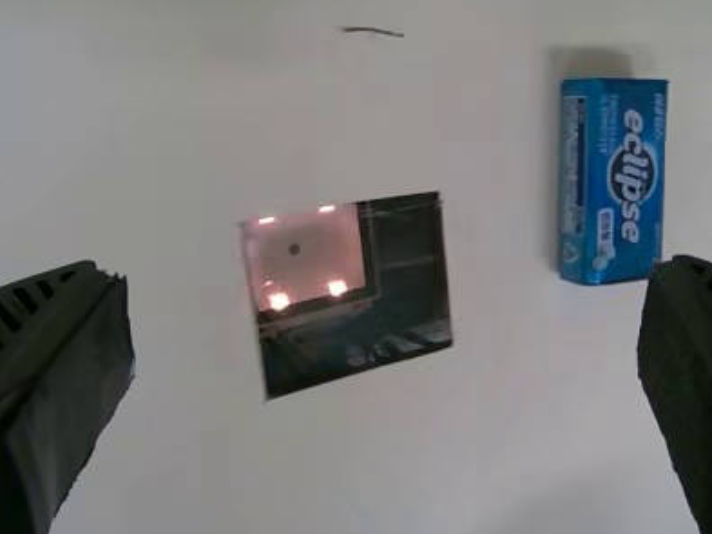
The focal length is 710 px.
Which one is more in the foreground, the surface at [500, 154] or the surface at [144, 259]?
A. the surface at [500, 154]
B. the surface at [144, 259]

B.

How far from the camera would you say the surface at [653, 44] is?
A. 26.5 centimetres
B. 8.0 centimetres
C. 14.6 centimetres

A.

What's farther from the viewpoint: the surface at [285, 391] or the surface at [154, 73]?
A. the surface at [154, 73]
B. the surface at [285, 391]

B.

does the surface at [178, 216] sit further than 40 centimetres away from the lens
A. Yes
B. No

B.

